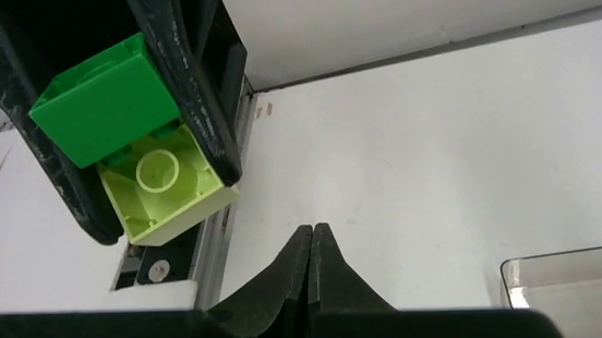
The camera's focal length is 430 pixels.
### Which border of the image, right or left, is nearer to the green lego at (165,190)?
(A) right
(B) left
(B)

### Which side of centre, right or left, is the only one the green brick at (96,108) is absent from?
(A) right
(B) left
(A)

